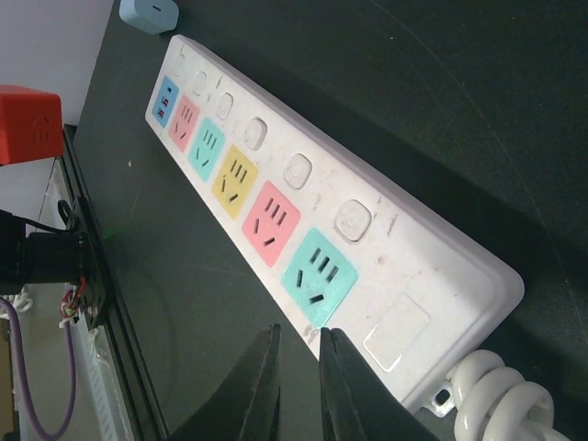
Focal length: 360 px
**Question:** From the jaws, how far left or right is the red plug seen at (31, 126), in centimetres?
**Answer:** left: 23.4

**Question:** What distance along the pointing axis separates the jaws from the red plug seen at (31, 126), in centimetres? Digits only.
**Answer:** 24.1

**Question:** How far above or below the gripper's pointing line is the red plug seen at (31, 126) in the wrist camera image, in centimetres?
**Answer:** up: 1.1

